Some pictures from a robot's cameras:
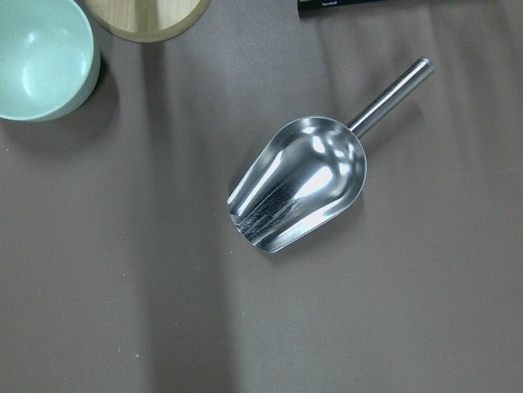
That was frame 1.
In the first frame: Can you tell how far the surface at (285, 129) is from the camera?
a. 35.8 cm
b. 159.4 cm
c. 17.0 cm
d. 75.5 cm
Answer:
a
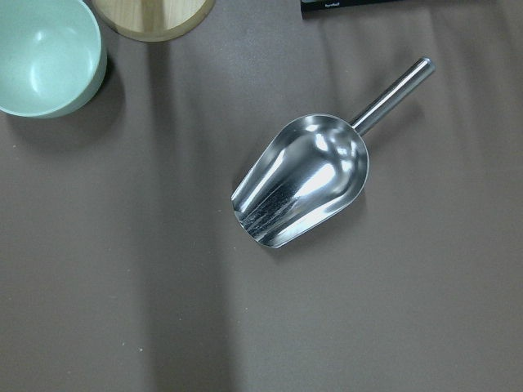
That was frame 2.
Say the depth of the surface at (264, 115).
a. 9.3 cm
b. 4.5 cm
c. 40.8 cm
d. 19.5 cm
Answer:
c
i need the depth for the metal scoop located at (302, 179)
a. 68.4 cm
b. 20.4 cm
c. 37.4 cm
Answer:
c
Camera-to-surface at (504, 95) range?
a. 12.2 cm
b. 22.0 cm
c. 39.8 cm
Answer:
c
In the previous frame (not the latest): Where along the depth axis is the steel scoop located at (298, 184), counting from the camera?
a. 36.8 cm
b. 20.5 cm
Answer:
a
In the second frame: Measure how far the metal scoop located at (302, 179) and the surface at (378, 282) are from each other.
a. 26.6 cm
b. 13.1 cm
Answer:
b
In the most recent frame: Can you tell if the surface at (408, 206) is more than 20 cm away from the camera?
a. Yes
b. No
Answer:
a
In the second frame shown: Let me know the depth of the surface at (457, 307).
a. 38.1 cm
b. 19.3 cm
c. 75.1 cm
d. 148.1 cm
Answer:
a
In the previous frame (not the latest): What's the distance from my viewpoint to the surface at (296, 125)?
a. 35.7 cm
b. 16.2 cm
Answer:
a
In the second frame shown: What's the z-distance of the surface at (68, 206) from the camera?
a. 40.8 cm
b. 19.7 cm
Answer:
a
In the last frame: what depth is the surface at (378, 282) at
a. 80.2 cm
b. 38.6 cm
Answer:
b
